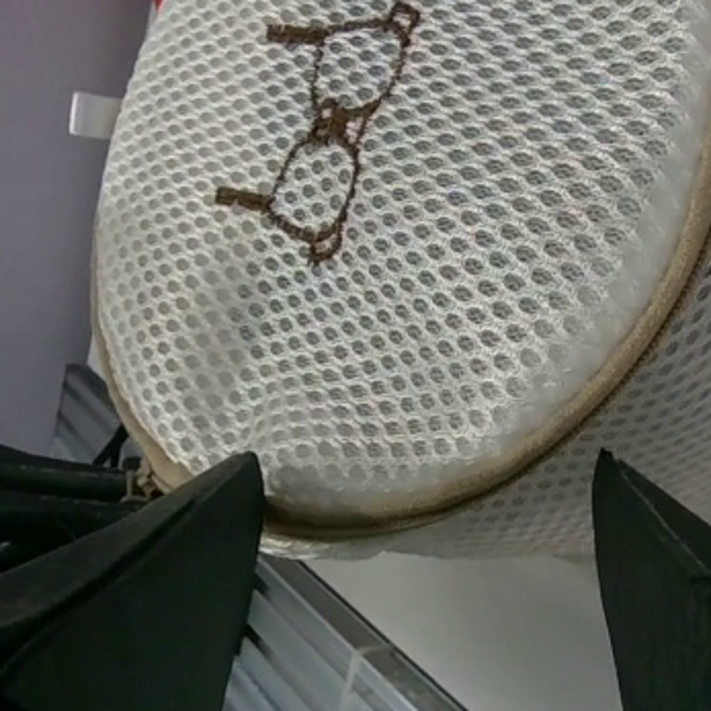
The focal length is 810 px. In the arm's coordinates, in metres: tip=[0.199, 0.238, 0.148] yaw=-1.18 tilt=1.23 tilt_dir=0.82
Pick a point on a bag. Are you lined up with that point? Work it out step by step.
Bag: at (474, 207)
Where the gripper would land if it went straight down: (424, 476)
Error right in the image ≈ 0.017 m
Error up in the image ≈ 0.046 m
Image right, in the arm's axes = (cos(yaw), sin(yaw)) = (cos(-1.18), sin(-1.18)) = (0.381, -0.925)
Image up, in the arm's axes = (-sin(yaw), cos(yaw)) = (0.925, 0.381)
Move = error right × image right + error up × image up = 0.017 × (0.381, -0.925) + 0.046 × (0.925, 0.381) = (0.049, 0.002) m
Target = tip + move = (0.199, 0.238) + (0.049, 0.002) = (0.248, 0.240) m
Length of the move = √(0.049² + 0.002²) = 0.049 m
Lined up (within 0.02 m)? 0.049 ≥ 0.02, so no
